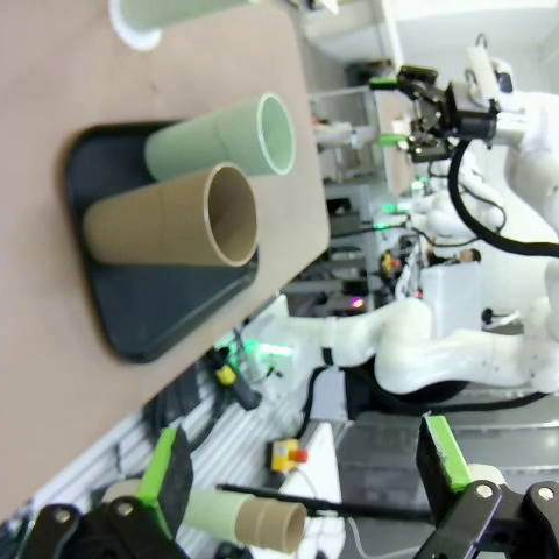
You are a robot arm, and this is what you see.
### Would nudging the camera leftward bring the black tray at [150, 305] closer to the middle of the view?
yes

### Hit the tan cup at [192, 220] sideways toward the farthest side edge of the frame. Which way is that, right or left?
right

